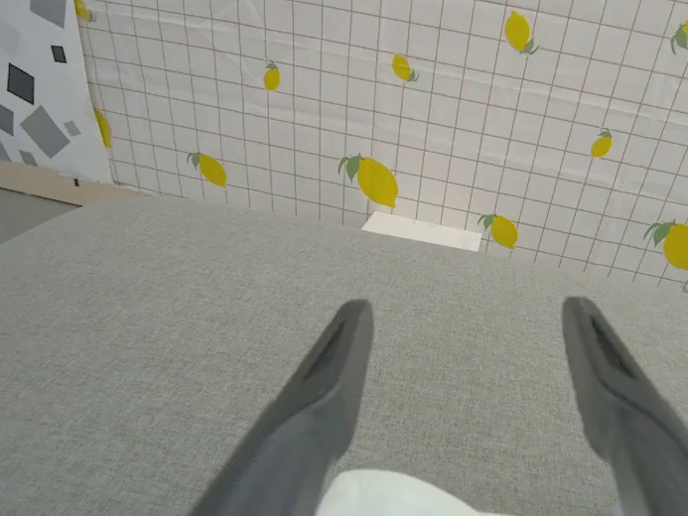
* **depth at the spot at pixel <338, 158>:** 96.7 cm
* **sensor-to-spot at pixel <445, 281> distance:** 36.9 cm
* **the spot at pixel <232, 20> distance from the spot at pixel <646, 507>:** 98.7 cm
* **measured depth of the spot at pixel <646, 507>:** 5.9 cm
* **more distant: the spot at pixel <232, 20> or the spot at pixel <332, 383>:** the spot at pixel <232, 20>
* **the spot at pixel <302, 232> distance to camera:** 43.0 cm
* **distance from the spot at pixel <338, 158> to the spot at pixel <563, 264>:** 48.3 cm
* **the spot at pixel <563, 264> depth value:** 88.8 cm
